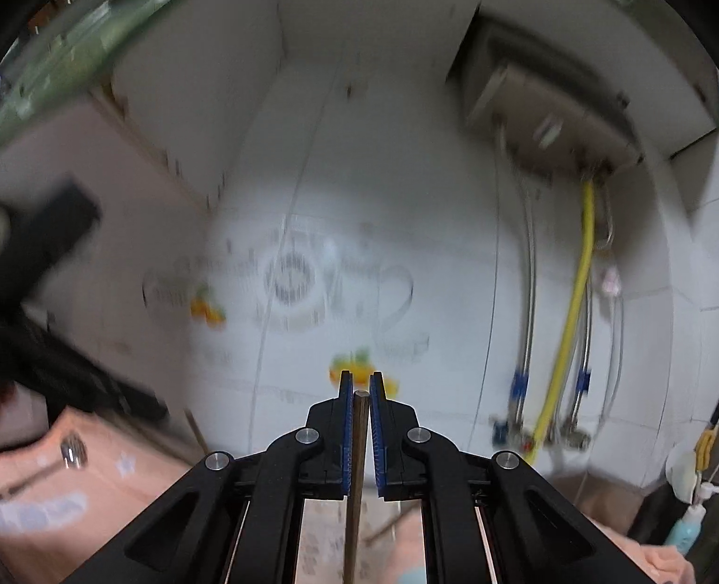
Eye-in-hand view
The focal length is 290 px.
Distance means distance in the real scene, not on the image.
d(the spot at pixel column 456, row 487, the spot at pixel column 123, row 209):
61.0 cm.
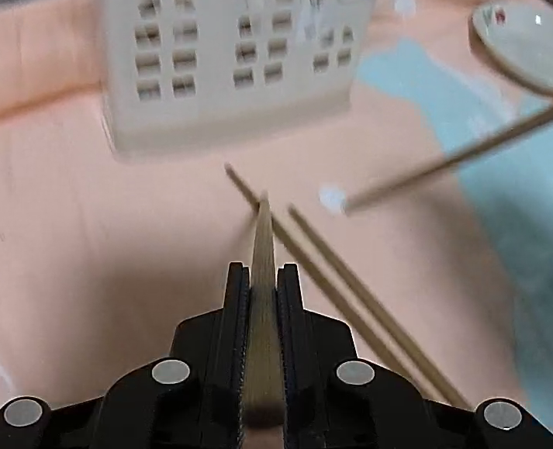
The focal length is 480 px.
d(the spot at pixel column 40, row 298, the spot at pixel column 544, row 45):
59.1 cm.
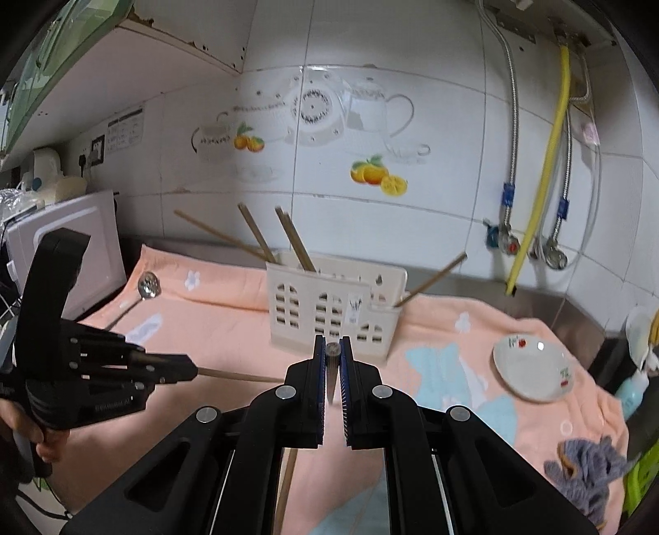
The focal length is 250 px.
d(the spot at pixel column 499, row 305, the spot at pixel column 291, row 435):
50.4 cm.
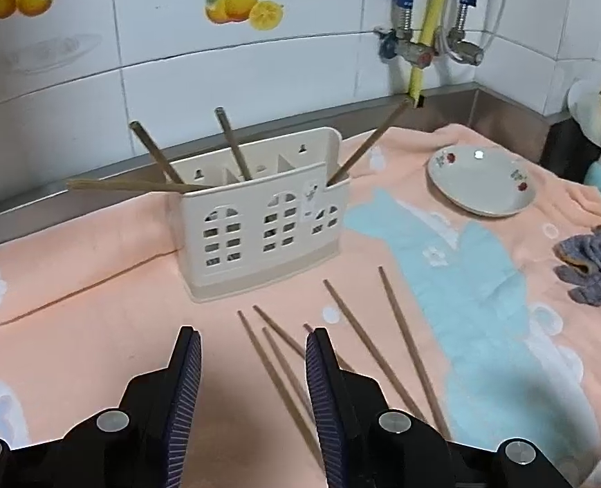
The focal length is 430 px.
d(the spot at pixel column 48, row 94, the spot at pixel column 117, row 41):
8.8 cm.
